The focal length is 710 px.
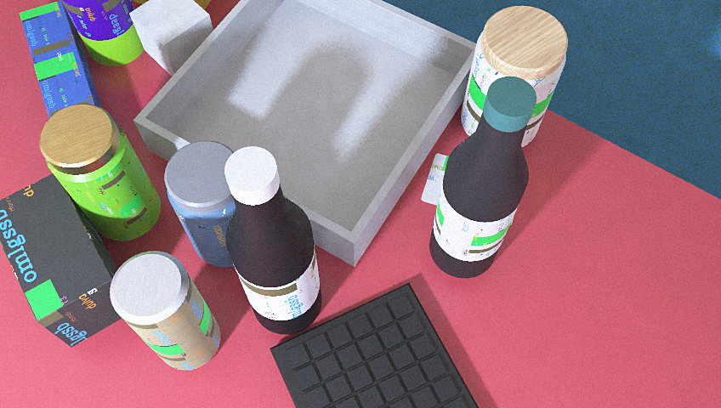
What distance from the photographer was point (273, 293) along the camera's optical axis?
0.508 m

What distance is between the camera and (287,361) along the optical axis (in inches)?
22.66

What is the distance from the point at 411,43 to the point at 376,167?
0.462 ft

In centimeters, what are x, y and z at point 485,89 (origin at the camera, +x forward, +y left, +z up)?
(60.8, -10.8, 9.8)

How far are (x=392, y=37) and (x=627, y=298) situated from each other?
340mm

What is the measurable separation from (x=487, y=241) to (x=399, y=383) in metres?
0.133

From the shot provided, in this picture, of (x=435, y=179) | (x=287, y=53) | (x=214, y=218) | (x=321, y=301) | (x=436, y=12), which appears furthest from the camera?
(x=436, y=12)

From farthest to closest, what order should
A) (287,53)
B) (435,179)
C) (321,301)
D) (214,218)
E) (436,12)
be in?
(436,12) → (287,53) → (435,179) → (321,301) → (214,218)

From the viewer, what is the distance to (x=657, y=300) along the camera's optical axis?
614mm

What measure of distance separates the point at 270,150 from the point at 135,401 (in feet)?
0.835

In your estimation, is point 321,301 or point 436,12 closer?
point 321,301

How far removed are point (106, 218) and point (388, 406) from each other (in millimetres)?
279

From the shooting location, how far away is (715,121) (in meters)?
1.062

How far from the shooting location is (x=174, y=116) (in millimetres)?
680

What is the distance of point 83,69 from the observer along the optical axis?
67.9 cm

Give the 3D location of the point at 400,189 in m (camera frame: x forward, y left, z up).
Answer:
(0.646, -0.037, 0.013)

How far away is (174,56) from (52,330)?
286mm

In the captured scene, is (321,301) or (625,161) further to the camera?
(625,161)

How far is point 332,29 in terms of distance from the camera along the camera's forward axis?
0.746 metres

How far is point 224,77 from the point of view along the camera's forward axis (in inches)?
28.24

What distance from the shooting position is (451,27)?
4.092ft

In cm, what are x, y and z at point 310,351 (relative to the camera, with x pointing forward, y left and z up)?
(57.6, 4.0, -12.0)
